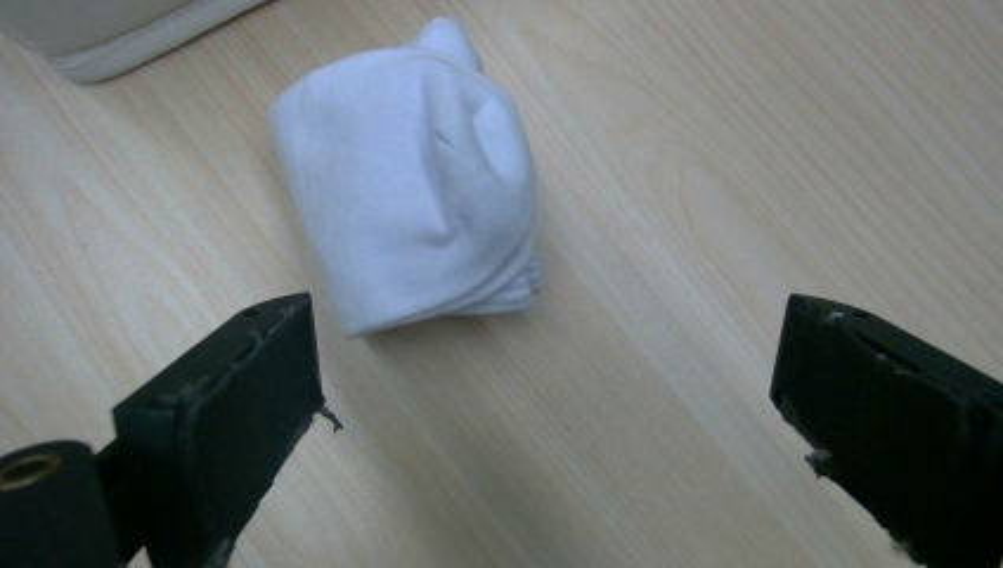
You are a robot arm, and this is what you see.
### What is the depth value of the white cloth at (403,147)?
14.8 centimetres

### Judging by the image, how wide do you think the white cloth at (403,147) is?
7.2 centimetres

